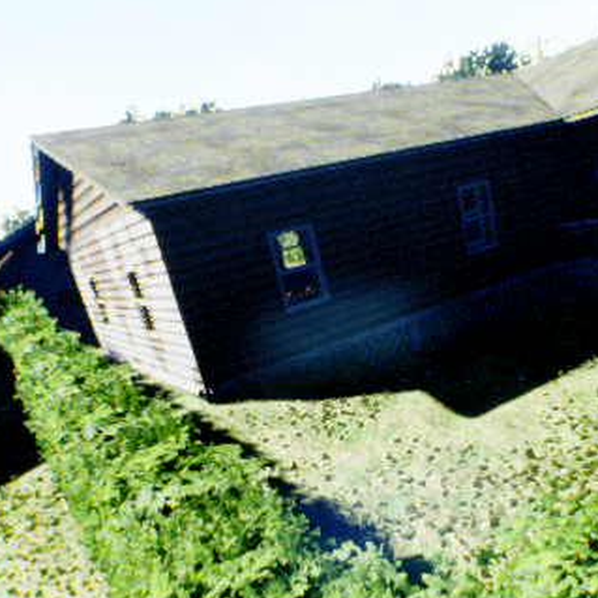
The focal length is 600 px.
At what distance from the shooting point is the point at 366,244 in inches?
522

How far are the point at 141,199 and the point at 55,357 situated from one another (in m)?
3.97

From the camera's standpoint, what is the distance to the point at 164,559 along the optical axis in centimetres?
446

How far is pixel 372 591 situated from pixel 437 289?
1136cm

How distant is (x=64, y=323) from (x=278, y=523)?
22502 millimetres

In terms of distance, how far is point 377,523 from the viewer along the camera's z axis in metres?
6.89

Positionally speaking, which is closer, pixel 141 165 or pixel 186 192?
pixel 186 192

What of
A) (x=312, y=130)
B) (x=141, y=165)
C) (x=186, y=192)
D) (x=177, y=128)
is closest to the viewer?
(x=186, y=192)

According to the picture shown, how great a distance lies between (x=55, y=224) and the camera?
19.4 m

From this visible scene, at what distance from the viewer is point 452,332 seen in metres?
15.7

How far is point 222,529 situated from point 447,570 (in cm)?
248

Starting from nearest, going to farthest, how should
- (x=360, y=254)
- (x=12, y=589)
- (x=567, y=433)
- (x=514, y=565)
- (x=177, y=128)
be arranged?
1. (x=514, y=565)
2. (x=12, y=589)
3. (x=567, y=433)
4. (x=360, y=254)
5. (x=177, y=128)

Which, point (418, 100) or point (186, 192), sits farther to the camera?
point (418, 100)

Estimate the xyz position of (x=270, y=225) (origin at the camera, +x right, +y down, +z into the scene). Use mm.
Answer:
(-481, -1330, 12269)

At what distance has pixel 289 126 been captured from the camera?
1486 centimetres

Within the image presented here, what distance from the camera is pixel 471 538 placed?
604 centimetres

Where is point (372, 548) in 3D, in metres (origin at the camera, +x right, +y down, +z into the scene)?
(0.50, 1.72, 3.88)

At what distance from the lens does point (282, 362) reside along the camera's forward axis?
12235mm

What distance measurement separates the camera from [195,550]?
4.26 m

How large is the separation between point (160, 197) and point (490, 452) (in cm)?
633

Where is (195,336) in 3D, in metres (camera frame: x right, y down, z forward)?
(-1.88, 0.77, 11.55)

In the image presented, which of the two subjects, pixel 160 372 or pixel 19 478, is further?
pixel 160 372

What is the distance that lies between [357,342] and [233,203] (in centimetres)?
386
